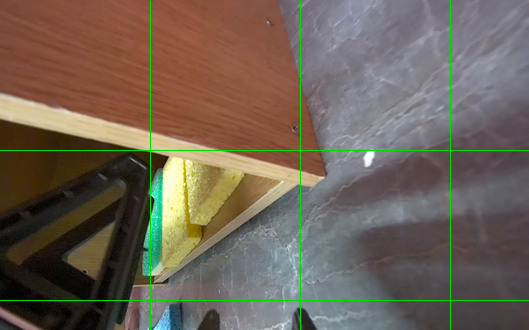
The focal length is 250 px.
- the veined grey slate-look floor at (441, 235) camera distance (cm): 9
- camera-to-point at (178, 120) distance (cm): 10
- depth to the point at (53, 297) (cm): 8
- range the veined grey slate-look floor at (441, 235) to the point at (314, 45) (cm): 13
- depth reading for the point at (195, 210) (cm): 20
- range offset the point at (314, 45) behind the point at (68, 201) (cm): 7
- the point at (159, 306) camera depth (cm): 36
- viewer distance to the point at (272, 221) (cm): 17
